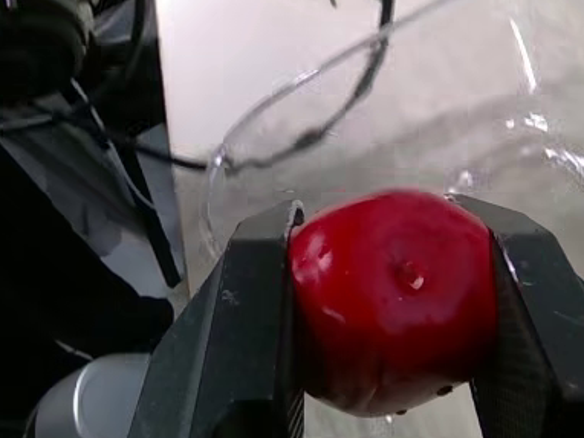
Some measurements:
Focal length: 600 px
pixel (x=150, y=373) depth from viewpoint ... 6.5cm.
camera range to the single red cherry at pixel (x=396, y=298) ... 7.0cm.
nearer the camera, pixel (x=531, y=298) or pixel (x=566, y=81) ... Pixel (x=531, y=298).
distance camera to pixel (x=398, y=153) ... 28.1cm.
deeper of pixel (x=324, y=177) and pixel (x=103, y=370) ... Pixel (x=103, y=370).
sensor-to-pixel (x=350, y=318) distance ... 7.0cm.
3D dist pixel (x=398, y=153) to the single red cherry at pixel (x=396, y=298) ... 21.8cm.
